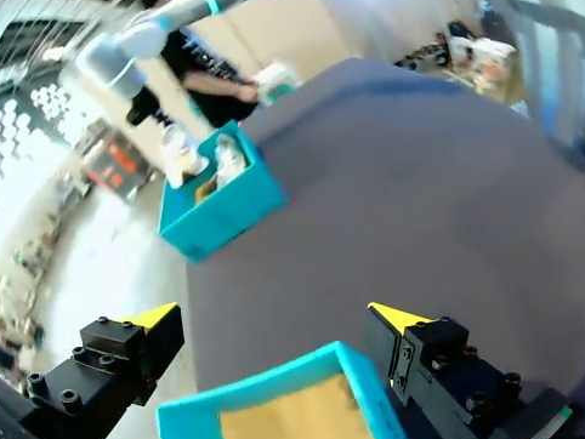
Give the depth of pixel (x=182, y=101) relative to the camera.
approximately 2152 mm

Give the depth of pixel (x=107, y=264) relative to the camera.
approximately 2902 mm

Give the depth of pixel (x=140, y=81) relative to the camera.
approximately 496 mm

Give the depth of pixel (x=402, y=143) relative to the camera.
approximately 564 mm

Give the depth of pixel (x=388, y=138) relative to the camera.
approximately 598 mm

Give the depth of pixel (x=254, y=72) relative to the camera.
approximately 2061 mm

